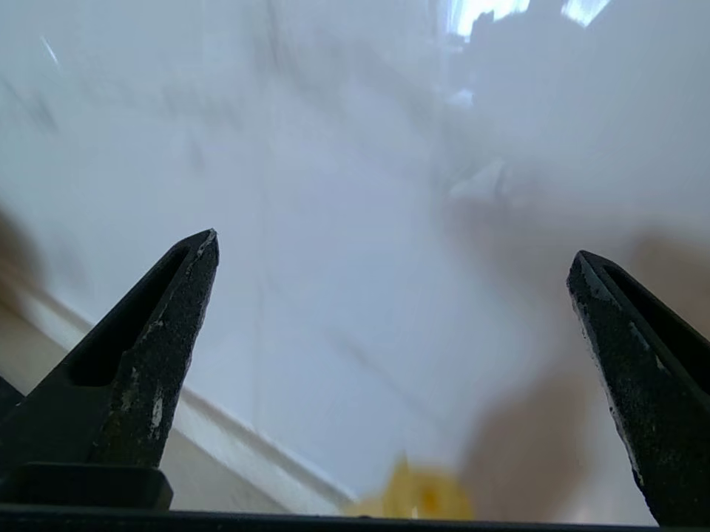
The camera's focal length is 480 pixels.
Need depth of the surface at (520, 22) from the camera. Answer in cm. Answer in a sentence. The camera is 14.9 centimetres from the surface at (520, 22).
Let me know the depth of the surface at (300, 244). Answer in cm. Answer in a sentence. I'd say 24.0 centimetres.
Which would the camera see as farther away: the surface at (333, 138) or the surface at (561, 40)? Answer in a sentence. The surface at (333, 138) is deeper.
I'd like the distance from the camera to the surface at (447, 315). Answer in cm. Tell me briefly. Somewhere near 22.1 centimetres.
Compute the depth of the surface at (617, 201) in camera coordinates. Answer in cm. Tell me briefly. About 16.2 centimetres.
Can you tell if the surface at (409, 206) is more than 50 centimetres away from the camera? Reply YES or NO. NO
